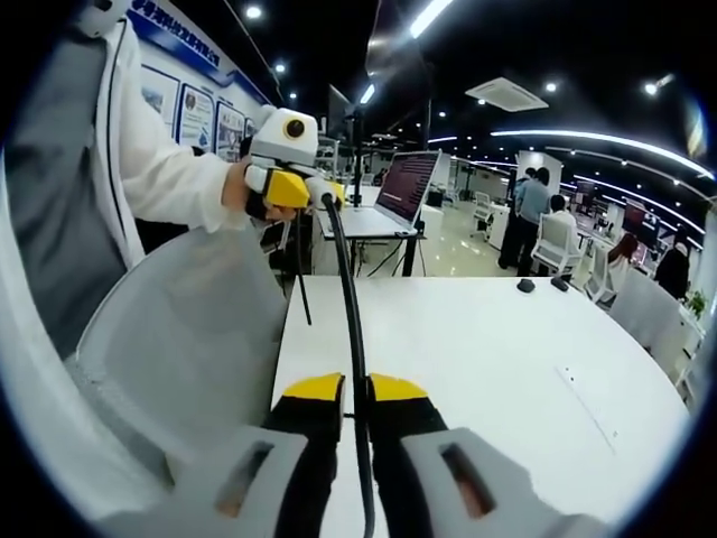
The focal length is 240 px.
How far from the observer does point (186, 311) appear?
254 millimetres

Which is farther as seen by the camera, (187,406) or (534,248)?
(534,248)

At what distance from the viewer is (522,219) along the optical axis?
100.25 inches

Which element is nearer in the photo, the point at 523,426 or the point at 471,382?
the point at 523,426

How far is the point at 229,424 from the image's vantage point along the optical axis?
24.2 cm

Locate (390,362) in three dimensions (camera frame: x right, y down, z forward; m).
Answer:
(0.058, 0.168, 0.404)

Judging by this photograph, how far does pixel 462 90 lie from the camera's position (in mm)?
2468

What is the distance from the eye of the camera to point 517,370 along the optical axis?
37.3cm

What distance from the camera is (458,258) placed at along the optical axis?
325.1 centimetres

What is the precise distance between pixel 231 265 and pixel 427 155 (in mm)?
607

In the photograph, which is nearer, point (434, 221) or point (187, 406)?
point (187, 406)

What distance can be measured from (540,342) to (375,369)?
0.43m

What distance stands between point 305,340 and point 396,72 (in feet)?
2.50

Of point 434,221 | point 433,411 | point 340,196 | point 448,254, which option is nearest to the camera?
point 433,411

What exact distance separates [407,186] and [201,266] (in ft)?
2.06

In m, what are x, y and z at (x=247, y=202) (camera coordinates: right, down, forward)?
(-0.148, -0.090, 0.280)

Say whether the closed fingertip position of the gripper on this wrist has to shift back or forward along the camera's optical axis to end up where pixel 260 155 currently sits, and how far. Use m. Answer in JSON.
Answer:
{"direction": "forward", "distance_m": 0.108}

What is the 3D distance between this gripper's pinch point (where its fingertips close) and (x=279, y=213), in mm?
222

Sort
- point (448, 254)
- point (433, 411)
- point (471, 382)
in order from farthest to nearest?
point (448, 254) → point (471, 382) → point (433, 411)

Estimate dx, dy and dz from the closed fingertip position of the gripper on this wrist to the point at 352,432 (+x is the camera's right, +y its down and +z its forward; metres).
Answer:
(-0.013, 0.161, 0.145)

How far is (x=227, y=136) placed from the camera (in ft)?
7.38

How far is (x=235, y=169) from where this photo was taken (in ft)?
0.87

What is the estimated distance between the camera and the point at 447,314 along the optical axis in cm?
56.1

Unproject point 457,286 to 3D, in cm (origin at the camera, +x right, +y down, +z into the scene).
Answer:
(31.4, 5.1, 70.5)

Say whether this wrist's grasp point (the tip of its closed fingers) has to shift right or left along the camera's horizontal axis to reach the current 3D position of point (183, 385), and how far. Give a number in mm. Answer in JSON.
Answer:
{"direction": "left", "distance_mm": 217}

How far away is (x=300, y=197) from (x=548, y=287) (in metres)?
1.03

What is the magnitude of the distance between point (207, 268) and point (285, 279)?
195.7 cm
